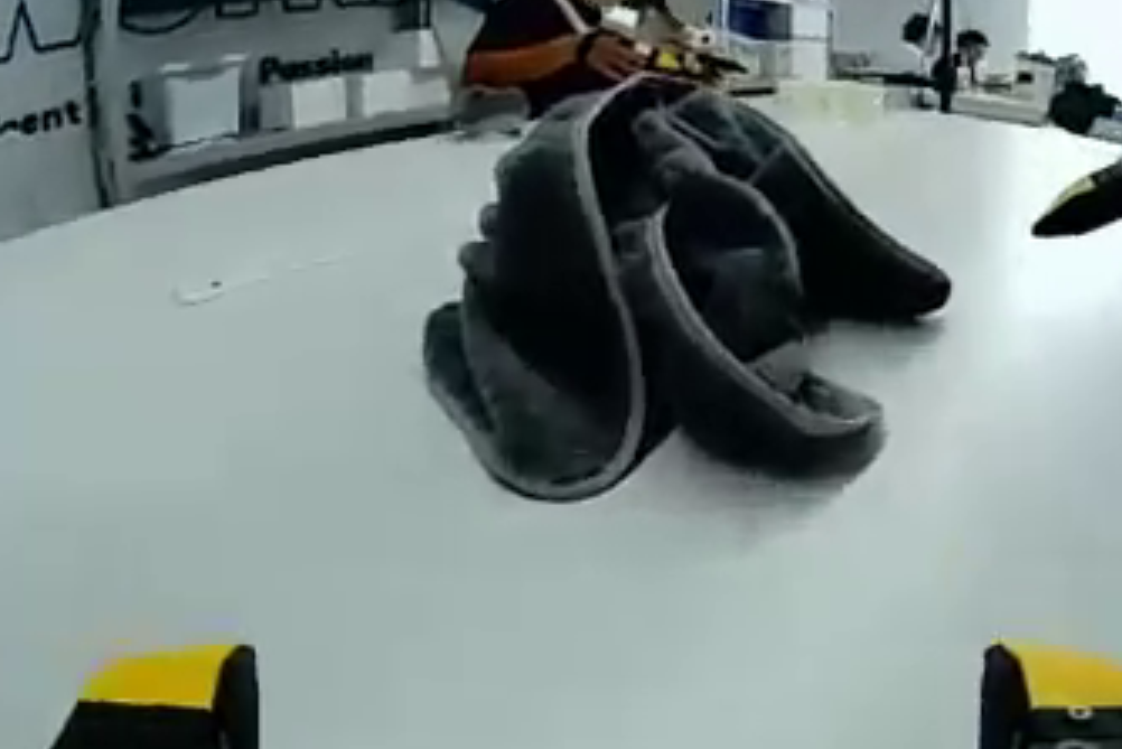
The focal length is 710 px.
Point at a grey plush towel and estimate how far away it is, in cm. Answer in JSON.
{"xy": [656, 263], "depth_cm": 27.2}
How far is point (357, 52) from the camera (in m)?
2.997
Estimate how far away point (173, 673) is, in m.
0.081
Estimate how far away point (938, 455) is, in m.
0.275
